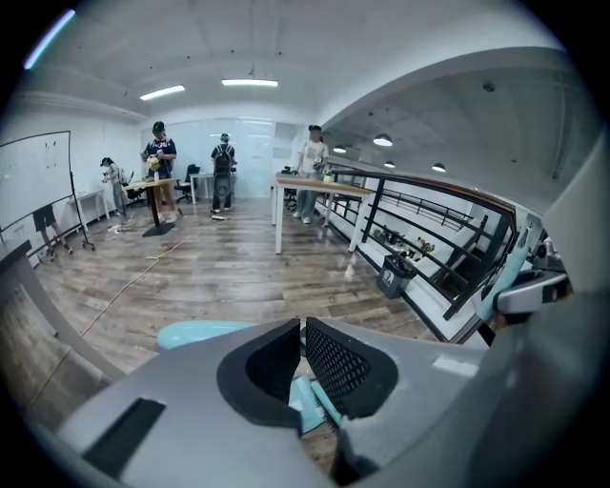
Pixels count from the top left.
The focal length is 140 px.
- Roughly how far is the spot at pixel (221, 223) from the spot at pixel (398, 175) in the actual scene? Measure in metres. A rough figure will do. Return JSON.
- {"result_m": 2.5}
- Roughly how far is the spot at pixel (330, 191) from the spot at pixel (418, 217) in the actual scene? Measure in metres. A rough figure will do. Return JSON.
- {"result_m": 6.9}
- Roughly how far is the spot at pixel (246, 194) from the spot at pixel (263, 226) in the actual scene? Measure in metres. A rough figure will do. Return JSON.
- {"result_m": 2.6}
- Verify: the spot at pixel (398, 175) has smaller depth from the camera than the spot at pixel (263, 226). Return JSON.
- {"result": true}
